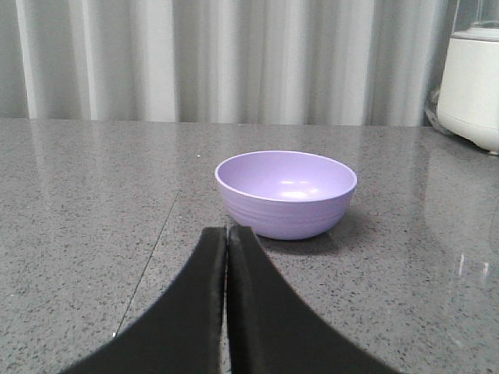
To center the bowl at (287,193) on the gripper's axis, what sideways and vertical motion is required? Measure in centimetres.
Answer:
Right: 6.5 cm / down: 13.8 cm.
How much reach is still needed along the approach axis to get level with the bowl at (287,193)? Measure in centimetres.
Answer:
31.1 cm.
